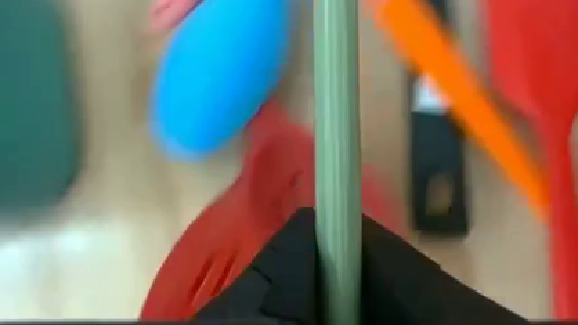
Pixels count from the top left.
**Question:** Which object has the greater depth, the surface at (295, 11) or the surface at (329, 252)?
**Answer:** the surface at (295, 11)

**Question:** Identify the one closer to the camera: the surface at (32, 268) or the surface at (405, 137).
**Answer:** the surface at (405, 137)

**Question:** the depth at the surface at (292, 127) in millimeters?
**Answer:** 206 mm

